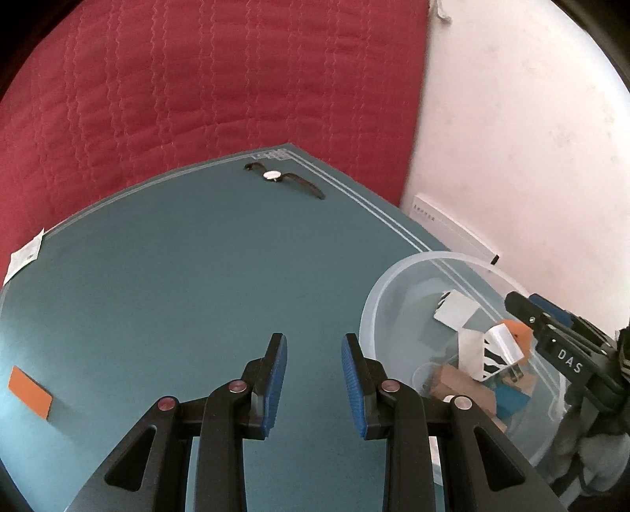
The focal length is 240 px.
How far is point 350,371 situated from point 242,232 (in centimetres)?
23.0

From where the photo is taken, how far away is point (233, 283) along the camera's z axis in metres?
0.22

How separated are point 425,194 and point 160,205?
84.6 centimetres

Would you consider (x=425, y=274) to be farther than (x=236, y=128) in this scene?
No

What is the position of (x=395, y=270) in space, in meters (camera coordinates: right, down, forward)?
(0.067, -0.005, 0.198)

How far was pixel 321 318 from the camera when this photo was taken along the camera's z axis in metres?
0.20

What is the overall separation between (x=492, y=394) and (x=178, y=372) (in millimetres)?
239

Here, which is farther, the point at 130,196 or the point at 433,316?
the point at 130,196

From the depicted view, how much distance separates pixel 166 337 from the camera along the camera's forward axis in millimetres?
176

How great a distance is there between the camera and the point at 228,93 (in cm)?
37.5

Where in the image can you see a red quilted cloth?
(197,79)

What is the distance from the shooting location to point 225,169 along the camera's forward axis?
40.8 cm

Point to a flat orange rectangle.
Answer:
(30, 392)

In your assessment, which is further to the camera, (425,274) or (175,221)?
(175,221)

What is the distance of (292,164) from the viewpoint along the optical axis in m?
0.43

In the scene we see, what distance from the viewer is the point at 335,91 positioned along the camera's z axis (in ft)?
1.57

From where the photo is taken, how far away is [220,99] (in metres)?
0.38

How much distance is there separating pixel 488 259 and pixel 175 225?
839 millimetres

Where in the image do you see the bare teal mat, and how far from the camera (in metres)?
(177, 276), 0.224 metres

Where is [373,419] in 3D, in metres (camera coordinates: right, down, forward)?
(0.018, 0.044, 0.064)
